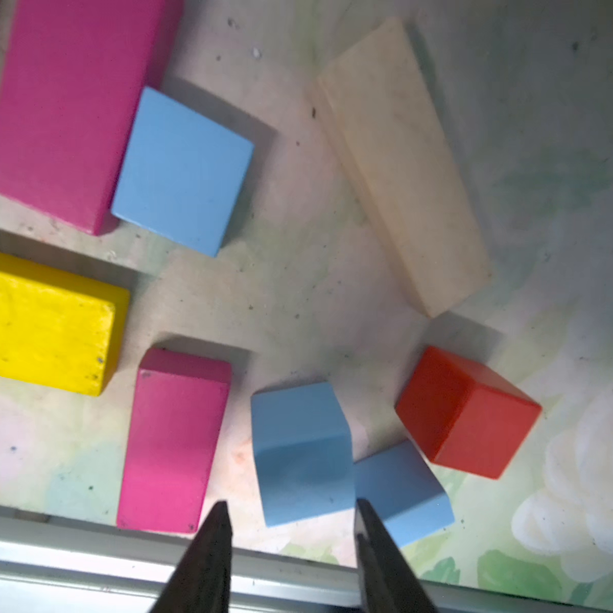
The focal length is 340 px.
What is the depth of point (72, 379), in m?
0.101
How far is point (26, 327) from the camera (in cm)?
9.5
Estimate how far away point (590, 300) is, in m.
0.134
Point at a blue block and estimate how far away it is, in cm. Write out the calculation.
Position in the image: (185, 162)
Endpoints: (126, 152), (238, 192)
Span in the image = √((238 − 126)² + (192 − 152)²) = 119 px
True span ≈ 2.9 cm
Depth = focal length × true span / span in the image = 340 × 2.9 / 119 = 8.3 cm
